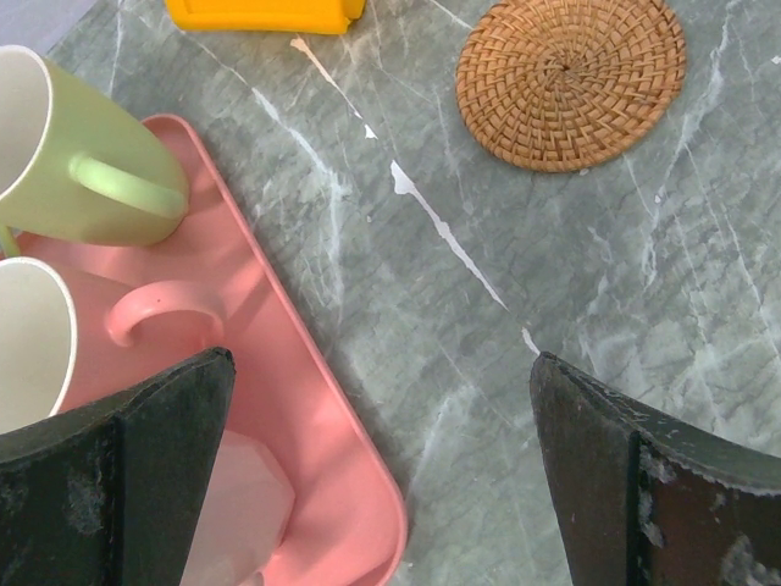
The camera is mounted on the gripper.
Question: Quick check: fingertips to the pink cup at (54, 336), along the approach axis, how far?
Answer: 6.4 cm

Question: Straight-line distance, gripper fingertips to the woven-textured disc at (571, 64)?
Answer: 19.0 cm

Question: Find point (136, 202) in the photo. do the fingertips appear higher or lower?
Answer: lower

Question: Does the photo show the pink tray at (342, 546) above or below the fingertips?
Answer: below

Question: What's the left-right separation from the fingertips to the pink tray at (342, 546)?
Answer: 2.2 cm to the left

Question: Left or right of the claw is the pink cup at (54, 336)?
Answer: left

